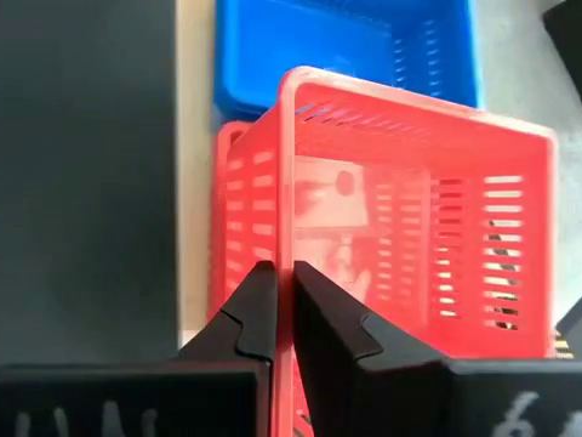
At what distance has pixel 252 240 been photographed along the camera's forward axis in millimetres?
131

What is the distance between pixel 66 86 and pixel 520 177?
36.1cm

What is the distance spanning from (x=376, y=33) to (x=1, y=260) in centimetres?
35.0

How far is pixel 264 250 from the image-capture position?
120 millimetres

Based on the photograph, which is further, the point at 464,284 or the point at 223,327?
the point at 464,284

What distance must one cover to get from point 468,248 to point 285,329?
142mm

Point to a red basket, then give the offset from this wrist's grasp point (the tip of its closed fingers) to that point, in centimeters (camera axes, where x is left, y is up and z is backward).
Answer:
(400, 231), offset (-5.8, 1.2, -10.7)

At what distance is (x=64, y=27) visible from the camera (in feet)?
1.146

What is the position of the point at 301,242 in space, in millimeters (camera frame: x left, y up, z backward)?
(-4, -11, -192)

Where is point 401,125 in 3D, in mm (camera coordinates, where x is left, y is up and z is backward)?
(-42, 36, -157)

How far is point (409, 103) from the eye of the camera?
13.7 centimetres

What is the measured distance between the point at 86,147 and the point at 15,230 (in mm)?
93

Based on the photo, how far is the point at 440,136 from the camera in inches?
6.66

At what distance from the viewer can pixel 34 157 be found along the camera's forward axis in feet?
1.054

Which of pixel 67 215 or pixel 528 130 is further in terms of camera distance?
pixel 67 215

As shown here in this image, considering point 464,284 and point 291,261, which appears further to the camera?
point 464,284

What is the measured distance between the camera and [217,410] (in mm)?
34

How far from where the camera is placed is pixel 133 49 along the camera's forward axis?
1.235ft
